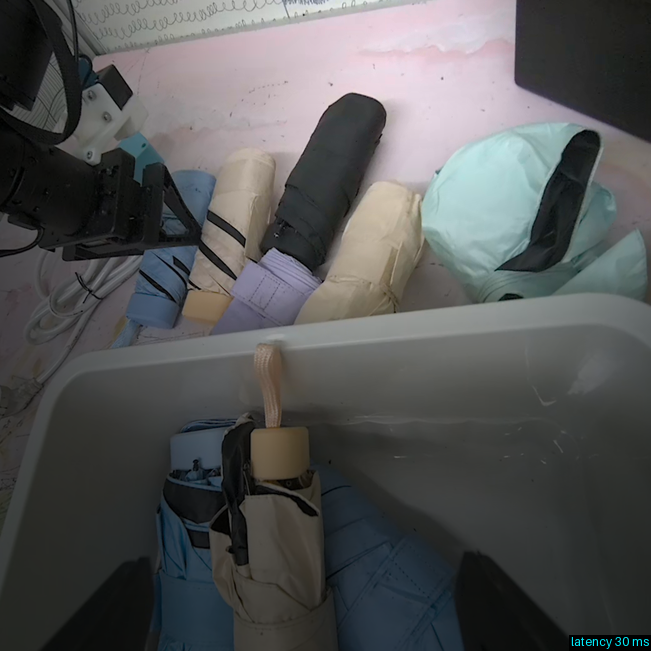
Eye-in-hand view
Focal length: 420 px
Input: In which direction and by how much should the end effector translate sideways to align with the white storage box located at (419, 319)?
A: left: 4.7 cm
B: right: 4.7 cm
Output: B
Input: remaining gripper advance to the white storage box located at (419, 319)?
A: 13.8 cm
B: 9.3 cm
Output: B
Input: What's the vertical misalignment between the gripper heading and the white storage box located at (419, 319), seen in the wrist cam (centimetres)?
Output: Up: 1.9 cm.
